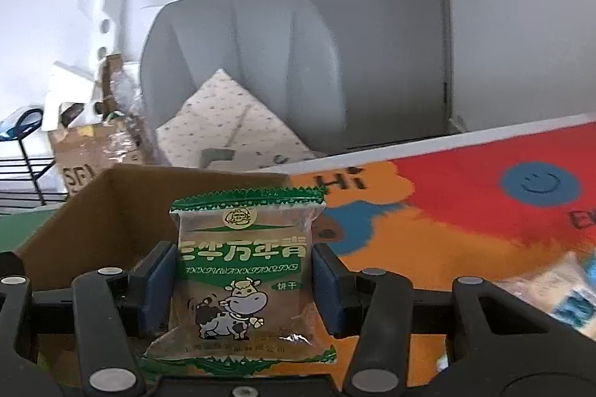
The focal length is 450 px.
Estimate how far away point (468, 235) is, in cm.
34.8
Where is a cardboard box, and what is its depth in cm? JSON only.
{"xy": [117, 218], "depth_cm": 35.2}
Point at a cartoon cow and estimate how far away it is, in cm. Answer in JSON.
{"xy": [233, 315], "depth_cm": 11.7}
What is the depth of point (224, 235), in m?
0.13
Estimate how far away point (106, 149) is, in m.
1.71
